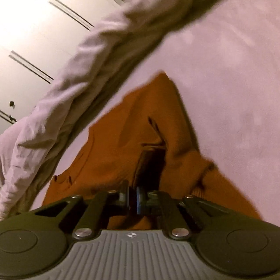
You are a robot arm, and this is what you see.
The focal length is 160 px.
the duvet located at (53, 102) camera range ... 38.7 cm
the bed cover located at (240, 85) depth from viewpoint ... 14.4 cm
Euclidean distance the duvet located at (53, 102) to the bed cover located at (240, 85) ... 41.8 cm
